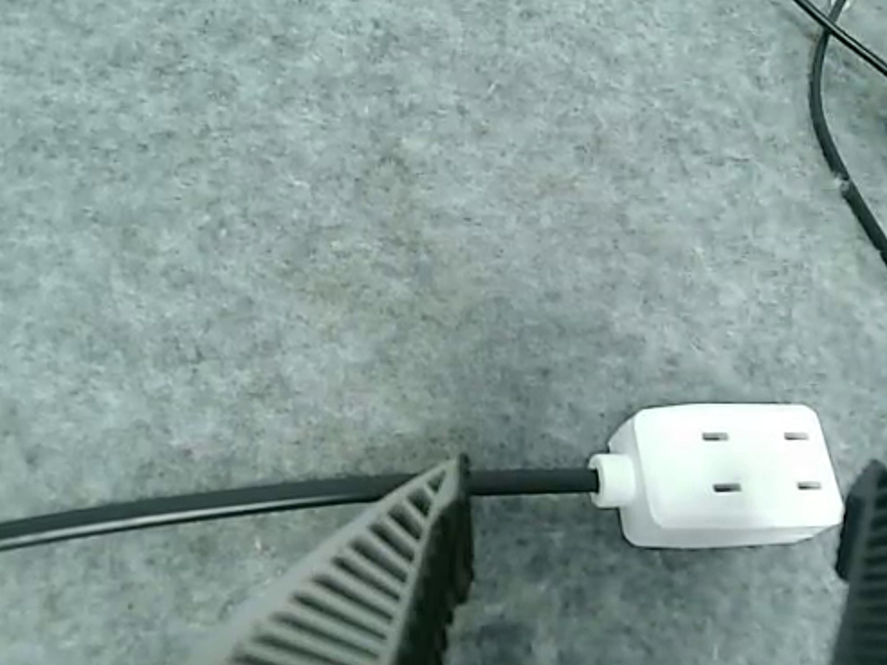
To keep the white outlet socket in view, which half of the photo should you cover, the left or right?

left

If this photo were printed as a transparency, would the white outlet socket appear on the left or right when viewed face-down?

left

